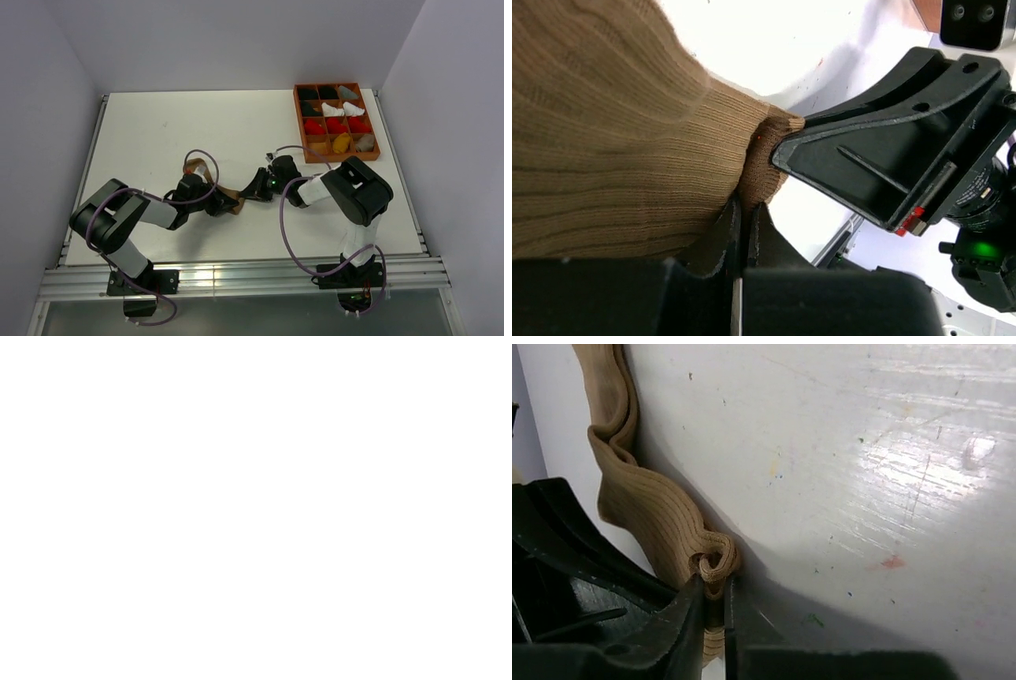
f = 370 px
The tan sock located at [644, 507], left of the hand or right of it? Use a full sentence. To line up with the tan sock located at [644, 507], the gripper must shift left.
